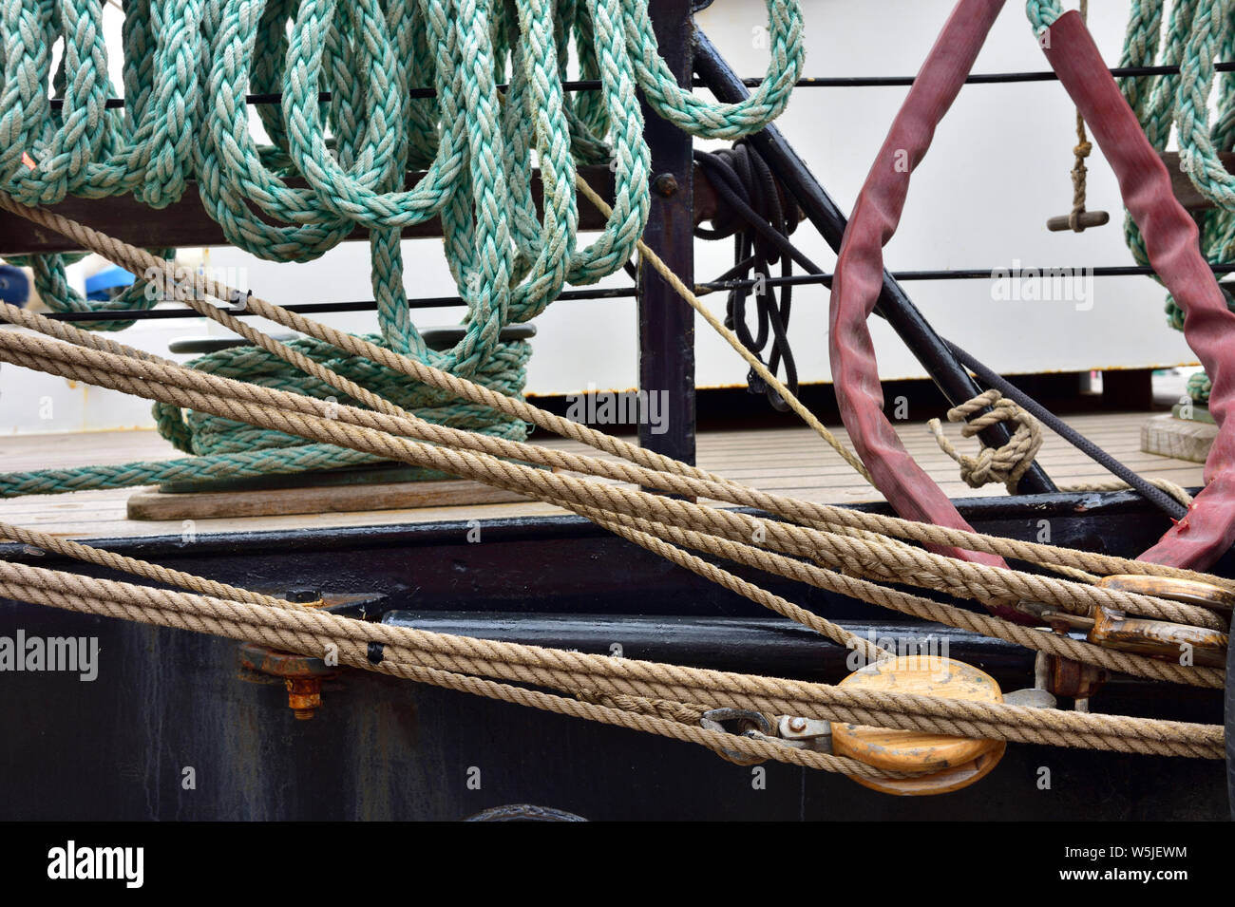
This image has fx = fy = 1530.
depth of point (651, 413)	6 ft
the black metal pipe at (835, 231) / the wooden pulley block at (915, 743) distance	2 ft
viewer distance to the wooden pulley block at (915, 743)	5 ft
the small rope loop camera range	6 ft
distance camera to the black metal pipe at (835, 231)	6 ft
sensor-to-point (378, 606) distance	6 ft
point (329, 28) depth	5 ft
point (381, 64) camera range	5 ft
